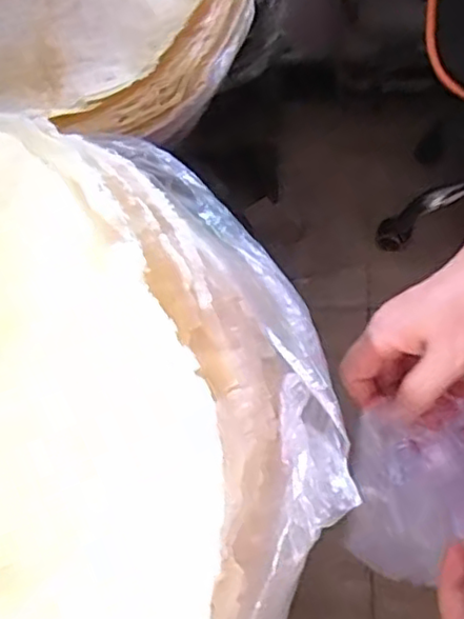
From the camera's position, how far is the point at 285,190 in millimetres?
1420

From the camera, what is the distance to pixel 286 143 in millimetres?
1417

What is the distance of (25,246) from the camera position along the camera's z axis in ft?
1.125

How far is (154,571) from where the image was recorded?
28.4cm

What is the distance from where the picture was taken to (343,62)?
143.3 centimetres

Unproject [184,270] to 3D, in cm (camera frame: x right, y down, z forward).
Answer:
(-2.2, -1.9, 32.1)

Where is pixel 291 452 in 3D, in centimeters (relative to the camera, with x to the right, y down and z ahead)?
(2.8, 6.5, 32.1)

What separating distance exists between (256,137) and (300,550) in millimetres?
1192

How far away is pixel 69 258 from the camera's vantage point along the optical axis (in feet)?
1.061

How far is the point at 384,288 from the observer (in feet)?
4.530

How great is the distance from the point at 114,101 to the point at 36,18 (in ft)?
0.429

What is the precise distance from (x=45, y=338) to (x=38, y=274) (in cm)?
3.2

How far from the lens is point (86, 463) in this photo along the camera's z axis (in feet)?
1.020

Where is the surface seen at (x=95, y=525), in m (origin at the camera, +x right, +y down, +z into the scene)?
(-0.059, 0.092, 0.301)

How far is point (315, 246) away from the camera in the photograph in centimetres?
140.5
